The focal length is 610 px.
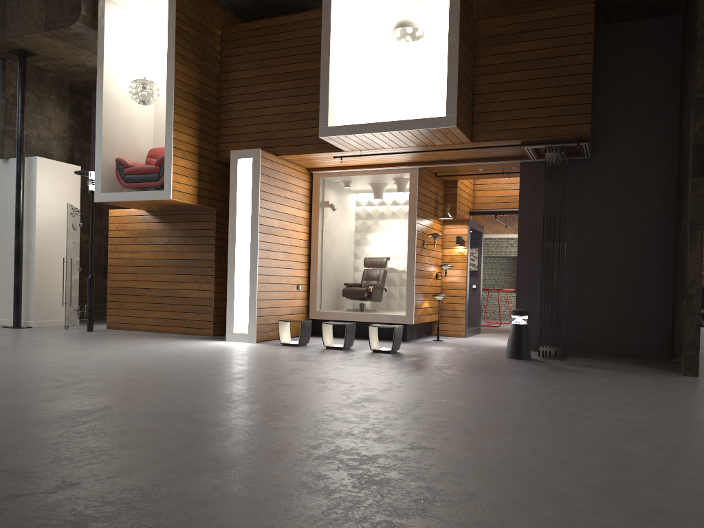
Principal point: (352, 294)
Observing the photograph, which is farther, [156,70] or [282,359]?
[156,70]

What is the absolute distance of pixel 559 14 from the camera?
8.29 meters

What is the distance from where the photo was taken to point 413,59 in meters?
9.93

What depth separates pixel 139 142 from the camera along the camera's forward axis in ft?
35.6

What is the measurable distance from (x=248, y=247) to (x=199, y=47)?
3.42 m

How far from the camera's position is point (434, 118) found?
8.03 m

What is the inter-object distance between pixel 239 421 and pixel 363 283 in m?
8.05

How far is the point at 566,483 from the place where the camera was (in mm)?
3034

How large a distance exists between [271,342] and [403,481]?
6993mm

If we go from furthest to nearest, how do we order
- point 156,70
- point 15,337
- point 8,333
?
point 156,70 → point 8,333 → point 15,337

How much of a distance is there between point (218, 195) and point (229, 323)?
2.34m

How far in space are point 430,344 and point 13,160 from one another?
8.60 meters

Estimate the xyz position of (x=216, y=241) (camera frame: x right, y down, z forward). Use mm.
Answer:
(-2354, -920, 10609)

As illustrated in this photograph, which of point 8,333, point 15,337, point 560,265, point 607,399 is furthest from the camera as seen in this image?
point 8,333

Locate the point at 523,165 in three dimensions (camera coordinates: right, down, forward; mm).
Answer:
(2775, -2089, 9851)

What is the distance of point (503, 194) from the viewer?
12914 mm

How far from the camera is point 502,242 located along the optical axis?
758 inches

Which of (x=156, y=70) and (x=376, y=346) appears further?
(x=156, y=70)

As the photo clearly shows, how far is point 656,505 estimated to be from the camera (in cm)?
276

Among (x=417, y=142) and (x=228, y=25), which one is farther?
(x=228, y=25)

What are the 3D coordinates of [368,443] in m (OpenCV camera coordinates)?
(0.10, 0.91, 3.71)

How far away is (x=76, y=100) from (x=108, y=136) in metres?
3.74

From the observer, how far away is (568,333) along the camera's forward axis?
958 cm
